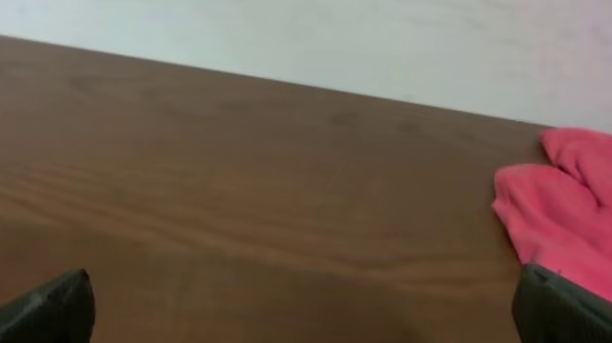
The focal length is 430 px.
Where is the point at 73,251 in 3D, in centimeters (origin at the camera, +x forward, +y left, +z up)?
(30.9, 16.8, -5.8)

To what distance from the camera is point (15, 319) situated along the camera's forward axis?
0.072m

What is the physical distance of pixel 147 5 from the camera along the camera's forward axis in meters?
0.562

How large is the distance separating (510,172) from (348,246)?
22.0 cm

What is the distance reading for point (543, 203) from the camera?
423mm

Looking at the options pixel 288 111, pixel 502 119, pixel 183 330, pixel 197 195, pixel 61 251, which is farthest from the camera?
pixel 502 119

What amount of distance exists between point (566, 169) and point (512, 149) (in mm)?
64

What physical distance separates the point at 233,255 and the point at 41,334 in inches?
9.94

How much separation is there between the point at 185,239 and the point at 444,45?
1.367 ft

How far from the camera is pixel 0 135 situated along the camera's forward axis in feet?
1.353

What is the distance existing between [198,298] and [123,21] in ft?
1.472

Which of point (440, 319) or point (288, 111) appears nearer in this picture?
point (440, 319)

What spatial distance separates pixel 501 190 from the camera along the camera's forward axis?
1.453 ft

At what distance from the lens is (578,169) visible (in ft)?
1.572

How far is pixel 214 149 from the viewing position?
44.1 cm

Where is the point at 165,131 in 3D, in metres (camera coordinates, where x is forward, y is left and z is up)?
(0.457, 0.151, 0.044)

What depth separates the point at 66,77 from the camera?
0.530 metres

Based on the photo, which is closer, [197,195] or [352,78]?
[197,195]

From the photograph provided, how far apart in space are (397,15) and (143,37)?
349mm

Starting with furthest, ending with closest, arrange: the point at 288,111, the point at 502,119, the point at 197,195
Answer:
the point at 502,119
the point at 288,111
the point at 197,195

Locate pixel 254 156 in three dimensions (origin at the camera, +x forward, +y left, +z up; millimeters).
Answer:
(442, 53, 16)

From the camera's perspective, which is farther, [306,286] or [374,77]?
[374,77]

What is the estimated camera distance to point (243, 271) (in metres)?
0.318
